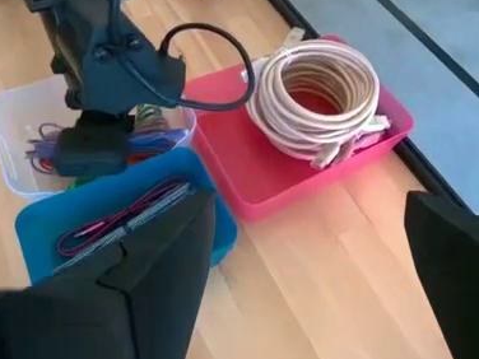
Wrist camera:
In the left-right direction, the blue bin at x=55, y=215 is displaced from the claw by 24 centimetres left.
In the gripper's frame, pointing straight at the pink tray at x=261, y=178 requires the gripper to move down.
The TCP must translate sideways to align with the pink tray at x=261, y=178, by 3 centimetres left.
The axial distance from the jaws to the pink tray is 38 centimetres.
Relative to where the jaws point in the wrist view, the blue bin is 17 centimetres down.
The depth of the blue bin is 42 centimetres.
